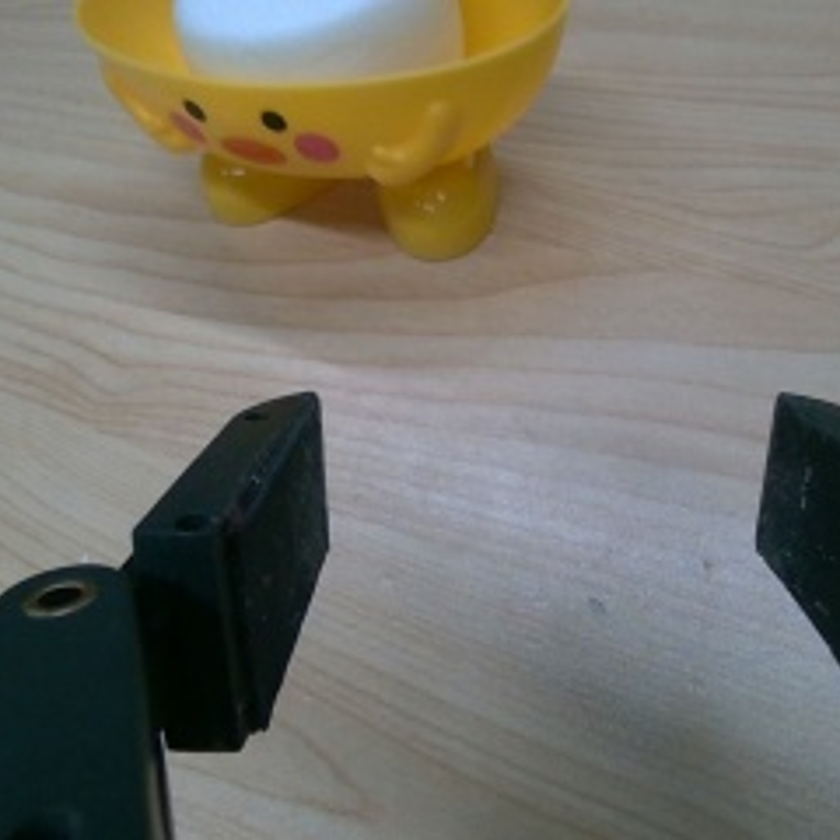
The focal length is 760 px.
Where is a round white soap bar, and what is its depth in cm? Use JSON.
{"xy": [250, 40], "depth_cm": 15.6}
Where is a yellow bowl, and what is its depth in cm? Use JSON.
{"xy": [397, 131], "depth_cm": 16.0}
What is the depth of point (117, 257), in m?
0.22
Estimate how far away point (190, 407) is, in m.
0.18
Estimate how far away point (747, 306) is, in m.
0.18
